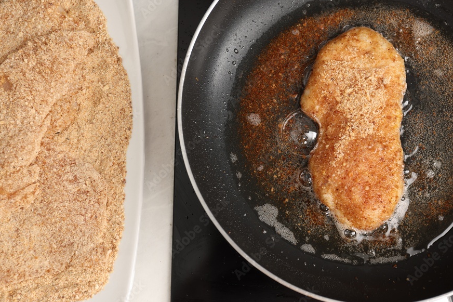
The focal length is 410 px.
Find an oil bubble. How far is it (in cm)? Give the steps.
Position in the image: (299, 133)
Edges: (295, 111), (303, 156)
Size in pixels = sqrt((303 - 295)^2 + (156 - 111)^2) = 46 px
Real size ≈ 3.5 cm
Depth = focal length * real size / size in pixels = 410 * 3.5 / 46 = 31.2 cm
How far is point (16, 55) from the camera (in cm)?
28.1
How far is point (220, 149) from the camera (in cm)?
31.6
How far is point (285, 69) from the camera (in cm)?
31.9
